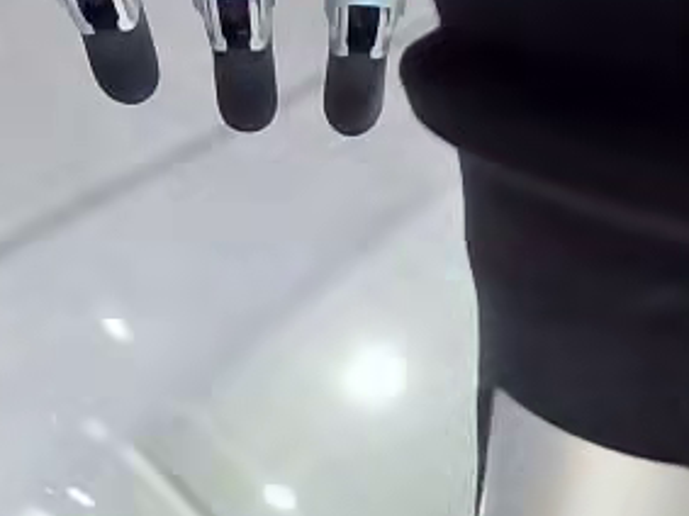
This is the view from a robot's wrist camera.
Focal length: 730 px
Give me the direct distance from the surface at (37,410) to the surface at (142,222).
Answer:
18.1 cm
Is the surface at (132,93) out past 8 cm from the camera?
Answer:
Yep
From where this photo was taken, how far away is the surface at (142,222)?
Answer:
63.6 cm
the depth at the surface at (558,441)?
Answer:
7.2 cm
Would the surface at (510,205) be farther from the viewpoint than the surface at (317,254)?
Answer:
Nope
